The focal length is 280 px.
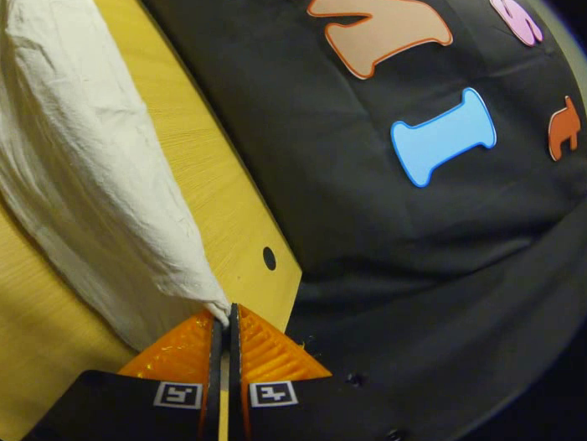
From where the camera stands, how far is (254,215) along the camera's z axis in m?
0.571

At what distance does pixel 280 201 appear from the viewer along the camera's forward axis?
650 millimetres

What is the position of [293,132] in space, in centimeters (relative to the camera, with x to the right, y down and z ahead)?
(0.7, -21.6, 56.0)

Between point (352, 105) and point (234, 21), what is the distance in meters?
0.352

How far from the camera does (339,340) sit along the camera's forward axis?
0.714 m

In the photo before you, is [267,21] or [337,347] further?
[337,347]

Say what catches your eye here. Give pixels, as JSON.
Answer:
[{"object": "trousers", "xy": [80, 130]}]

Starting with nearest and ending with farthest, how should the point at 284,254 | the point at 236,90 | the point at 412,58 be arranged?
the point at 412,58
the point at 236,90
the point at 284,254

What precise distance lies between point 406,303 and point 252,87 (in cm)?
81.4

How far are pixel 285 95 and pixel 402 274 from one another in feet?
2.099

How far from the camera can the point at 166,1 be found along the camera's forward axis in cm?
41.9

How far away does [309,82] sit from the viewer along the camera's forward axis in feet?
1.646

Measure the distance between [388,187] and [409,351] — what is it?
513mm

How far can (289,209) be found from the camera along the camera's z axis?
65.5 cm

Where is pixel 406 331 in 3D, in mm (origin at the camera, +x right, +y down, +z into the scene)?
(358, 371, 690)

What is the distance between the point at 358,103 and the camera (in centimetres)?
50.7

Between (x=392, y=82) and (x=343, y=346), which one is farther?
(x=343, y=346)

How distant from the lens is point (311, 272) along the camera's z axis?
74.2 cm
